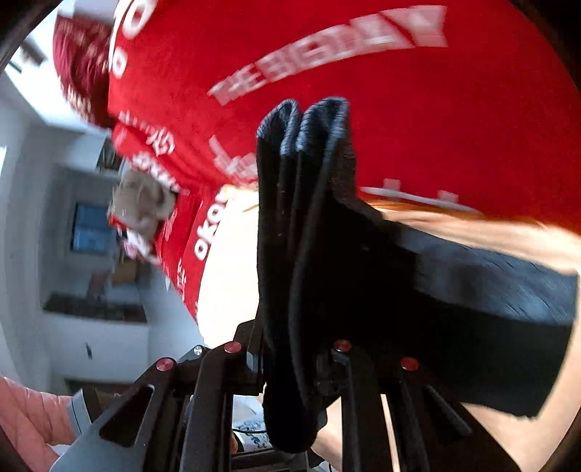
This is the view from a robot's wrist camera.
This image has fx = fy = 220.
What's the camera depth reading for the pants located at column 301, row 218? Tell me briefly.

Around 84 mm.

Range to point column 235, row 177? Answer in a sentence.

It's 476 mm away.

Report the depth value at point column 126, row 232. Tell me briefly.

Close to 1215 mm.

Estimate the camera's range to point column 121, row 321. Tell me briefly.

Around 2895 mm.

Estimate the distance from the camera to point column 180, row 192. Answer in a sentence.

It's 1073 mm away.

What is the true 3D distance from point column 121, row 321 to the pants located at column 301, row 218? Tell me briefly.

4158 mm or so.

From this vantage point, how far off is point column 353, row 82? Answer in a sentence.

Its depth is about 161 mm.

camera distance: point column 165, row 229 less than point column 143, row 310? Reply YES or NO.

YES

